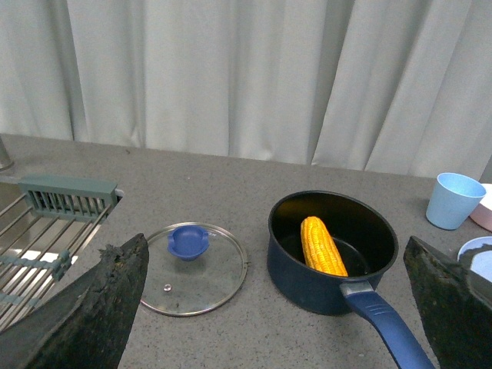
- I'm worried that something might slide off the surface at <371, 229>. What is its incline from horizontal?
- 82 deg
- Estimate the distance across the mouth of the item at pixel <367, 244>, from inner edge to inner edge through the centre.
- 16.4 cm
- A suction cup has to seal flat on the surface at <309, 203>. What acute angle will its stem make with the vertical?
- 83 deg
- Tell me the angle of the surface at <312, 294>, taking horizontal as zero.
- 85 deg
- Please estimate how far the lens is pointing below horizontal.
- 33 deg
